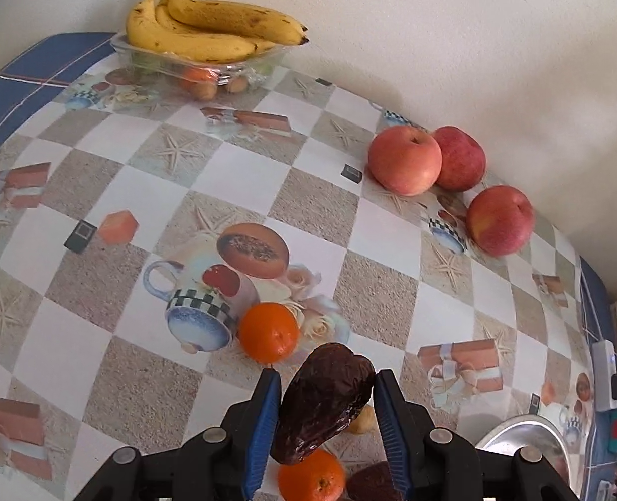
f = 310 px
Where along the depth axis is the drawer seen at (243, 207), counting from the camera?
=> drawer not found
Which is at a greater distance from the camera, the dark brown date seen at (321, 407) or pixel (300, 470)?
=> pixel (300, 470)
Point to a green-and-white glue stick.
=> not in this picture
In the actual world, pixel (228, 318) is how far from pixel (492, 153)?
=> 16.9 in
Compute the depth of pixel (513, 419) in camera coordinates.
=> 7.3 in
